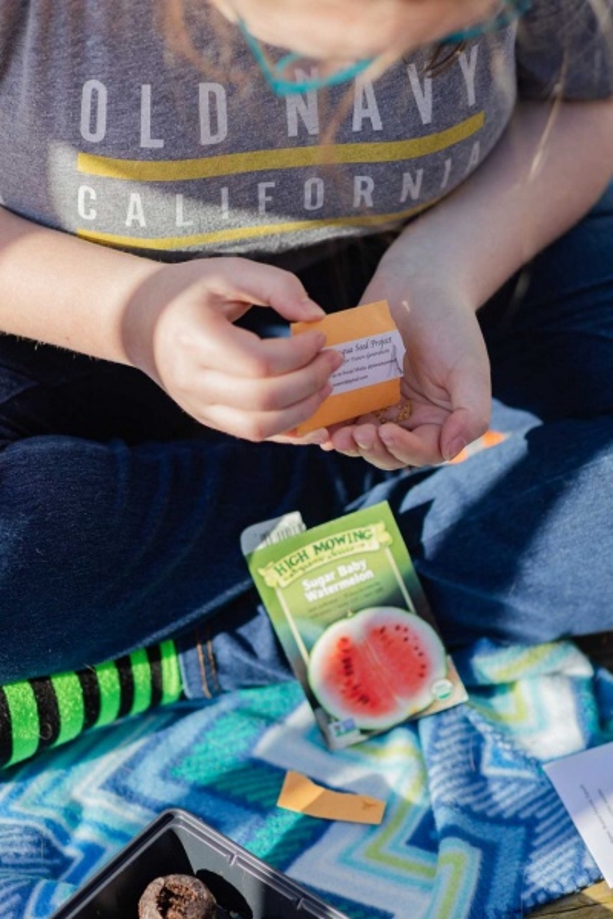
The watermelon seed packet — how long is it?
roughly 11.9 cm
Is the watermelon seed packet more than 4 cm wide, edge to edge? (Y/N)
Y
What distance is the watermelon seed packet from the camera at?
roughly 77.0 cm
